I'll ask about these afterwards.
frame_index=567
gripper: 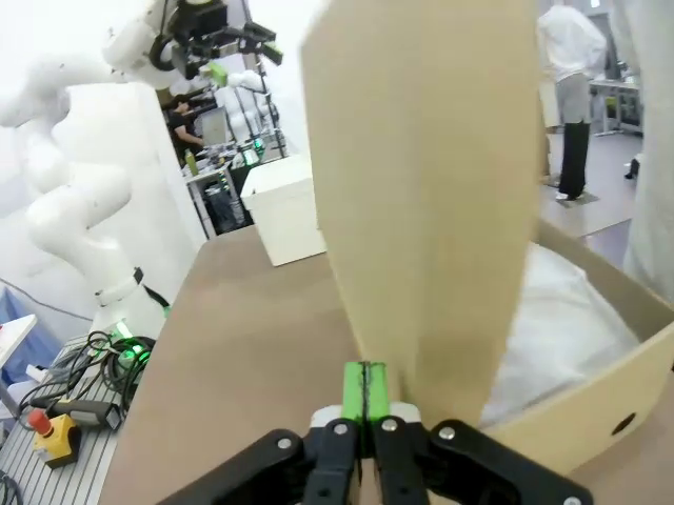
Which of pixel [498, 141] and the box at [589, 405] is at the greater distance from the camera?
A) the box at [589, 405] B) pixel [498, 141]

A) the box at [589, 405]

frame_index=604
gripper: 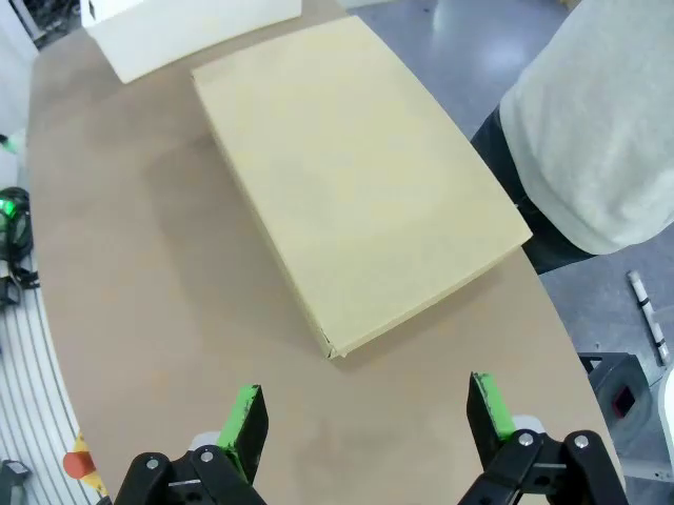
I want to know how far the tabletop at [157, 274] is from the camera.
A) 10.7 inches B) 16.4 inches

B) 16.4 inches

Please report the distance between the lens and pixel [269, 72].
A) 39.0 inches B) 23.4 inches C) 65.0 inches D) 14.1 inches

D) 14.1 inches

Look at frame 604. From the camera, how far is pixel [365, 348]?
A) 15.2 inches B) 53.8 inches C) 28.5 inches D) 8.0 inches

A) 15.2 inches

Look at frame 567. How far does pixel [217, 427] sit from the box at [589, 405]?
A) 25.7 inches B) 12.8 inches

B) 12.8 inches

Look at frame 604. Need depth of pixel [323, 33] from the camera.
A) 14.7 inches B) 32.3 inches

A) 14.7 inches

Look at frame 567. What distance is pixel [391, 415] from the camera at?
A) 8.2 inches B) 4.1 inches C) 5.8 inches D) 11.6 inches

B) 4.1 inches

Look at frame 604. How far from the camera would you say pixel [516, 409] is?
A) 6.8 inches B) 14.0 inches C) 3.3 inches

B) 14.0 inches

